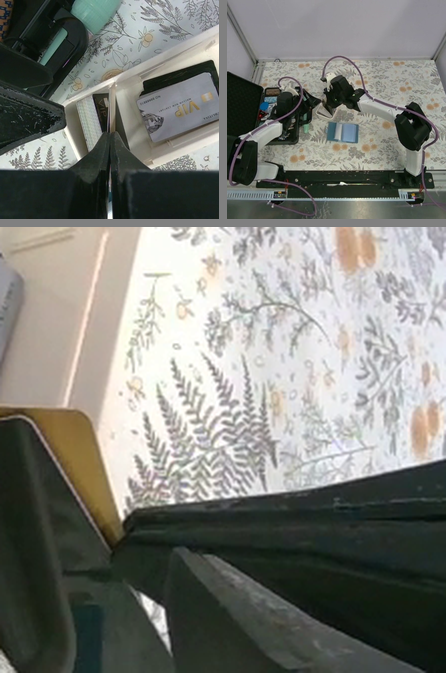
**Question:** I need to know which of the gold card seen at (71, 446) and the spot at (302, 298) is farther from the camera.
**Answer:** spot at (302, 298)

**Question:** Let me know the depth of the spot at (396, 446). I need it in m.
**Answer:** 0.694

**Question:** What depth would a depth sensor at the camera report for the spot at (25, 513)? I need it in m.
**Answer:** 0.190

**Question:** Camera distance of the spot at (219, 407)? I need it in m.
**Answer:** 0.461

**Question:** How far away from the viewer does the spot at (101, 366) sit? I need it in m.
**Answer:** 0.272

**Question:** Compute the depth of the spot at (262, 320) in camera coordinates. I need it in m.
**Answer:** 0.509

**Question:** Find the depth of the spot at (129, 398). I need it in m.
**Answer:** 0.390

